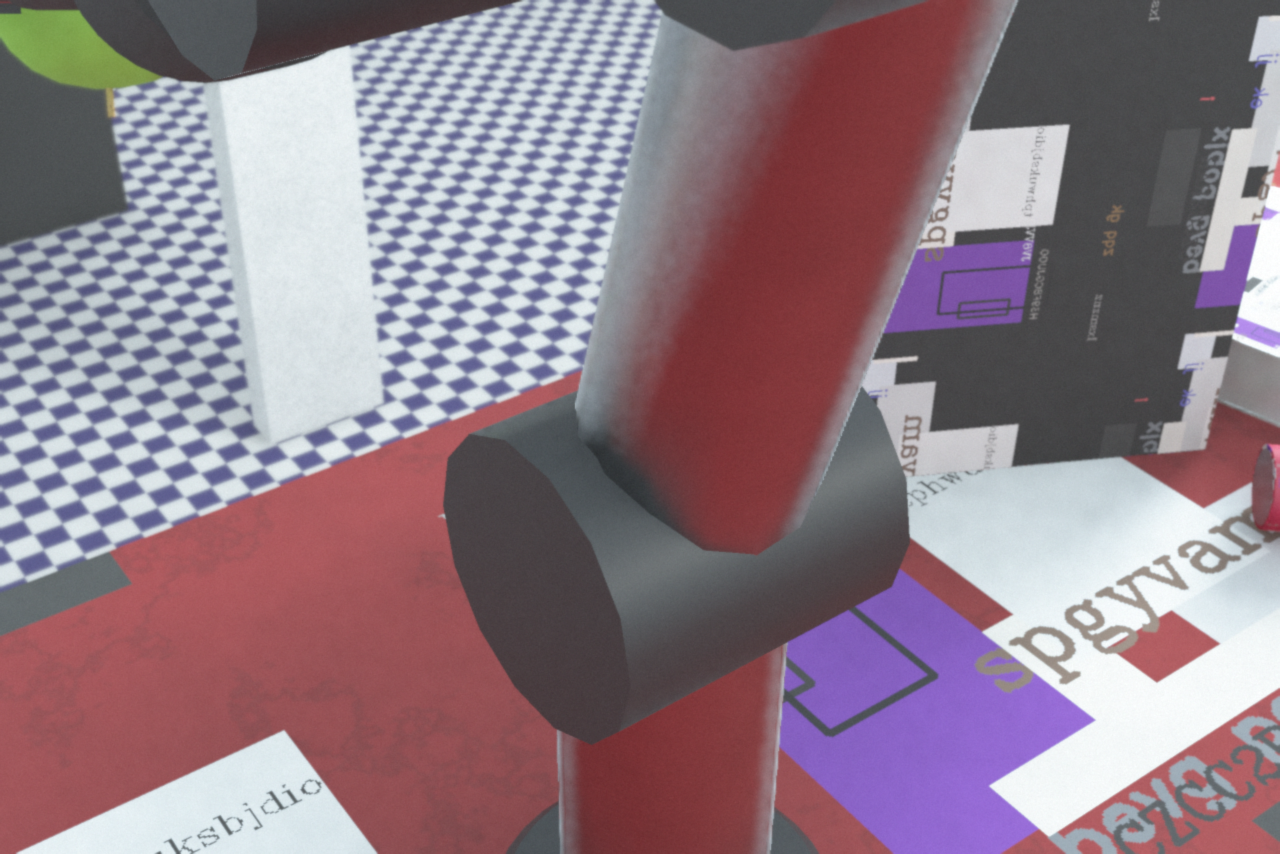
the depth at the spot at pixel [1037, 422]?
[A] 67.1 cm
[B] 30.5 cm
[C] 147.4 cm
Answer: [A]
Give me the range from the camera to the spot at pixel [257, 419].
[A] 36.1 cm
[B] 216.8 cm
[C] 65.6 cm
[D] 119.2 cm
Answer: [B]
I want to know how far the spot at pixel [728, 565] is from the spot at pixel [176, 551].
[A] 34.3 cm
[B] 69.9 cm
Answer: [A]
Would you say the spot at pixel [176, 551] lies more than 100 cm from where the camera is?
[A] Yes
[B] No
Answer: [B]
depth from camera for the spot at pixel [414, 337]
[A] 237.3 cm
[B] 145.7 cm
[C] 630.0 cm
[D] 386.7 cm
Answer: [A]
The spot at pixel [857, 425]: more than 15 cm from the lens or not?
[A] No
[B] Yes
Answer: [B]
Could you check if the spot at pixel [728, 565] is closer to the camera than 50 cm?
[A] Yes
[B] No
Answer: [A]
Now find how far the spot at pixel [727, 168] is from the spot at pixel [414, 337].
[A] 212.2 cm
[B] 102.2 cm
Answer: [A]
